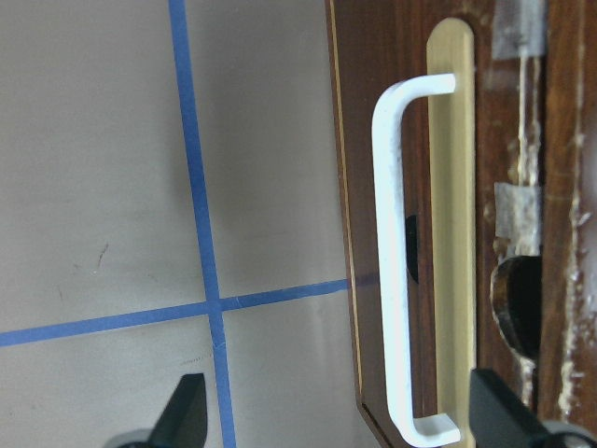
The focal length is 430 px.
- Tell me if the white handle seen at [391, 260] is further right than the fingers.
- Yes.
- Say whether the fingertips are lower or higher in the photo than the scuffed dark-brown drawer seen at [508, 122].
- The fingertips are lower in the photo.
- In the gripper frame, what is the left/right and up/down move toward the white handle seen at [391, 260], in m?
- You'd move 0.025 m right and 0.040 m up.
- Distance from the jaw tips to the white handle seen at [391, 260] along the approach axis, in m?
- Approximately 0.024 m.
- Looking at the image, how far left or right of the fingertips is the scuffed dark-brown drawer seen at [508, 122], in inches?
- Approximately 2.3 in right.
